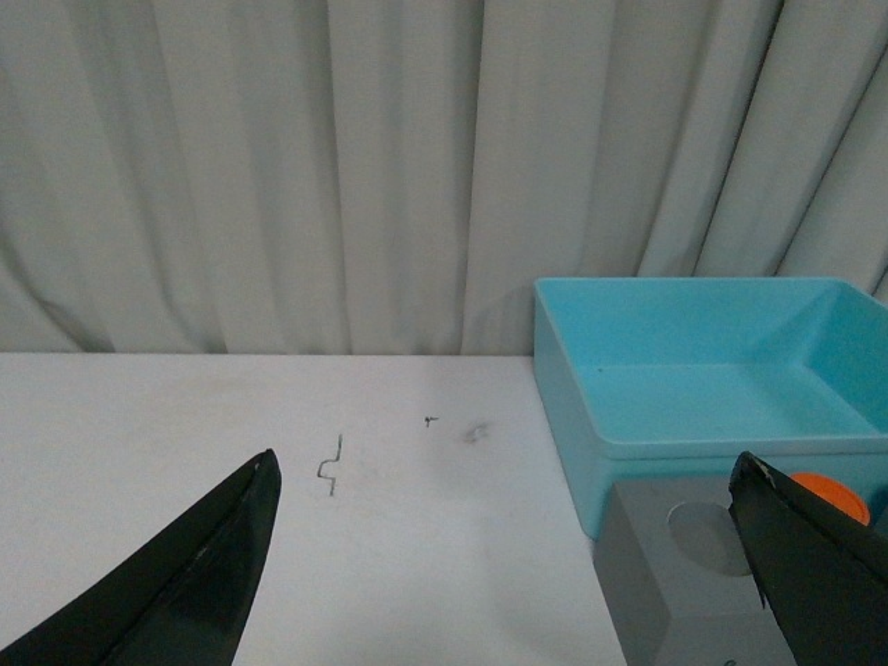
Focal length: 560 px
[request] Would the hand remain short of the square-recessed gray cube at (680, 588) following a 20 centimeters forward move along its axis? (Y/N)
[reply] N
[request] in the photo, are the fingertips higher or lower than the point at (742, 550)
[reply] higher
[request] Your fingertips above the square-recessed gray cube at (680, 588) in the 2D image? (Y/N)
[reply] Y
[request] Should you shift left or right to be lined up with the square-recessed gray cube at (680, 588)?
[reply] right
